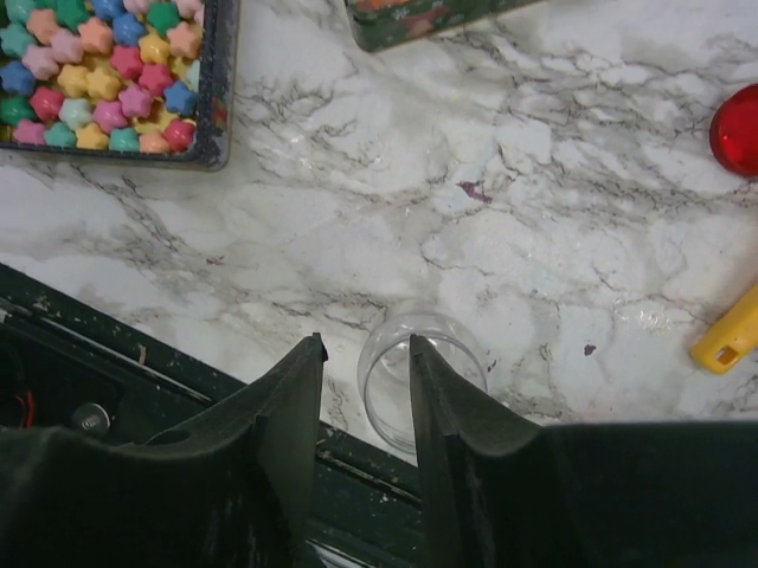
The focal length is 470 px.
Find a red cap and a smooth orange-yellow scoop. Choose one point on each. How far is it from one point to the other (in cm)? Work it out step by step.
Red cap: pixel (736, 121), depth: about 32.8 cm
Smooth orange-yellow scoop: pixel (730, 340), depth: about 31.7 cm
Difference in the image plane: about 15.6 cm
Depth difference = 32.8 - 31.7 = 1.1 cm
Total distance = sqrt(difference in the image plane^2 + depth difference^2) = sqrt(15.6^2 + 1.1^2) = 15.6 cm
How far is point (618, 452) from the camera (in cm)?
3.3
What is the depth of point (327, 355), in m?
0.35
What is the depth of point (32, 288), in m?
0.37
